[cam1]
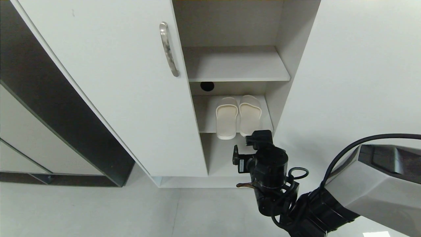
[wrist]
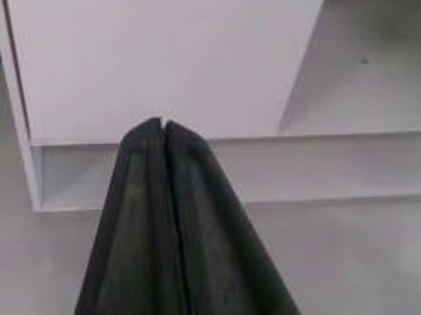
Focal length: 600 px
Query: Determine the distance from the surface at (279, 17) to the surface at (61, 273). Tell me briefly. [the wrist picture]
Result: ~36.5 cm
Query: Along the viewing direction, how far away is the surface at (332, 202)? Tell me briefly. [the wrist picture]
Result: About 76.6 cm.
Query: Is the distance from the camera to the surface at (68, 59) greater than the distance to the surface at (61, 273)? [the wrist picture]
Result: No
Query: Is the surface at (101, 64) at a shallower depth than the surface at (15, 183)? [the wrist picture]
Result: Yes
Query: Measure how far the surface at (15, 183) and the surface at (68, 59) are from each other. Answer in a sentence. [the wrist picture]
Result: I'd say 27.2 cm.
